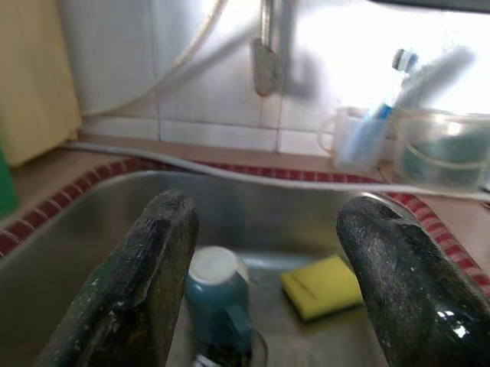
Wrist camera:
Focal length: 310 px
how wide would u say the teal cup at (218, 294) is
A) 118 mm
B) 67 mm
B) 67 mm
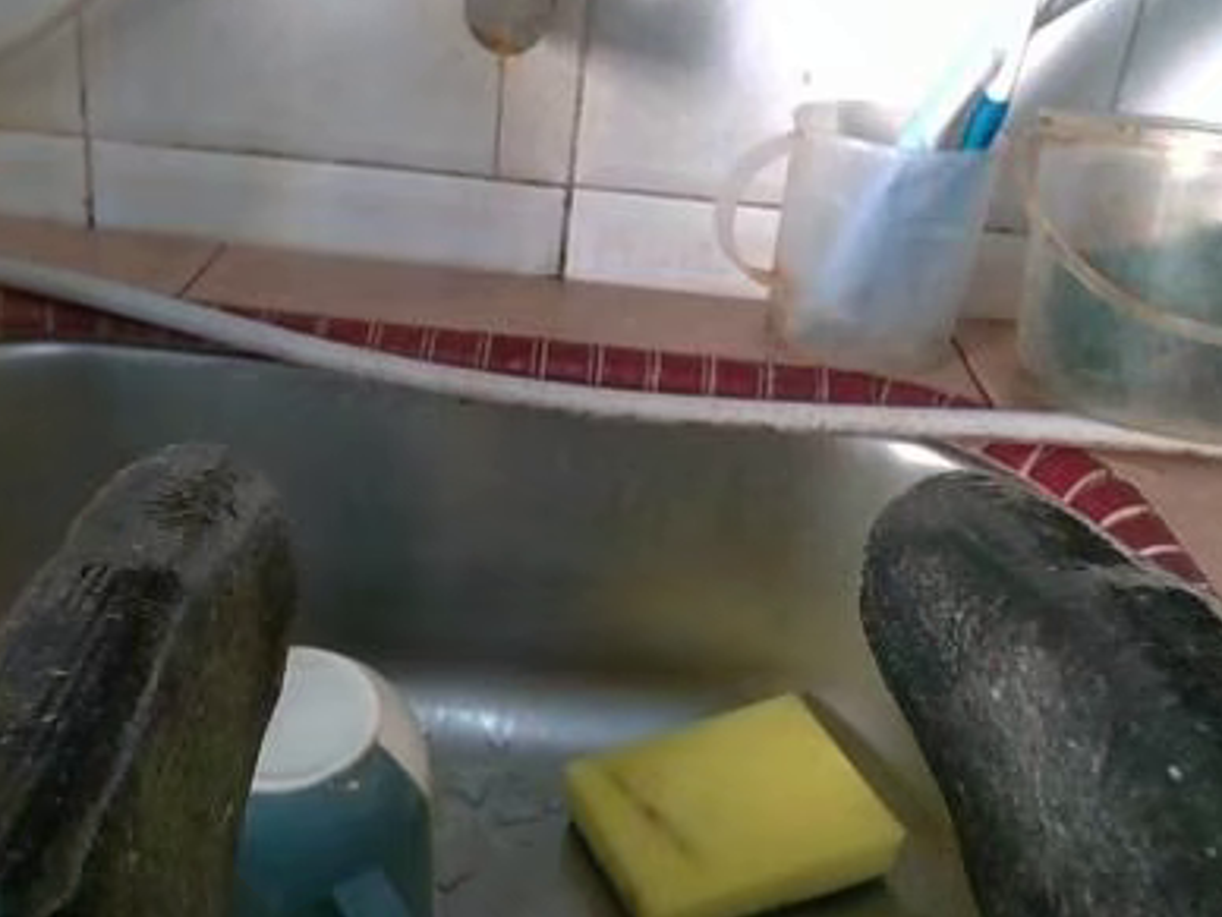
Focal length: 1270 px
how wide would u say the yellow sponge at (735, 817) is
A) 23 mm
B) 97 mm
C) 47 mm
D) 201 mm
B) 97 mm
